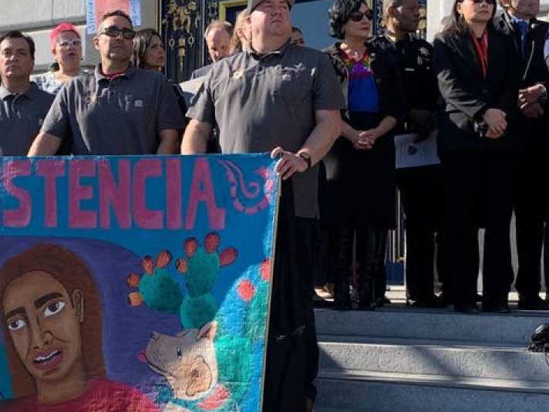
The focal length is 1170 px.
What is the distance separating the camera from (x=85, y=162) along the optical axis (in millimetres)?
6149

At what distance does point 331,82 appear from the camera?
6171 mm

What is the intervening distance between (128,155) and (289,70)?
3.13 ft

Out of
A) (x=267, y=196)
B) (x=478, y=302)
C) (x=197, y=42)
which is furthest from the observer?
(x=197, y=42)

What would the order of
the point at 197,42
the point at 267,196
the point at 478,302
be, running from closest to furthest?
the point at 267,196 < the point at 478,302 < the point at 197,42

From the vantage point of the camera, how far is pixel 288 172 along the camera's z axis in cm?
553

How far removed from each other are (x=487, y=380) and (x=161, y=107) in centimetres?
236

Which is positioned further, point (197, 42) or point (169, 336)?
point (197, 42)

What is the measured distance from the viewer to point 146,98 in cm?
668

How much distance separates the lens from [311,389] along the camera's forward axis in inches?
226

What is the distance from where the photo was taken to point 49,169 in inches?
246

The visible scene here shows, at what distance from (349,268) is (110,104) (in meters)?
2.02

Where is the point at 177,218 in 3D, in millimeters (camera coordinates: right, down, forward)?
(-482, 63, 5800)

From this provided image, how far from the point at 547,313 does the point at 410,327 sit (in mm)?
863

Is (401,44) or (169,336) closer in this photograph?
(169,336)

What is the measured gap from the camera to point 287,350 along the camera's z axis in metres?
5.54

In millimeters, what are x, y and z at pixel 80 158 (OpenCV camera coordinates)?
(-1024, -250, 6145)

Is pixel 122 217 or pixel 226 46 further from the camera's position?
pixel 226 46

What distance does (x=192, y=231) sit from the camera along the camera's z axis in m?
5.75

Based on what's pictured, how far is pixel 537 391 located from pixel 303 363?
3.71ft

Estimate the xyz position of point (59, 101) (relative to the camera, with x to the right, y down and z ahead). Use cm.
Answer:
(-126, -61, 683)

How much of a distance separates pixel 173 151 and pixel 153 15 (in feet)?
28.4

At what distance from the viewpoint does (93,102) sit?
6685mm
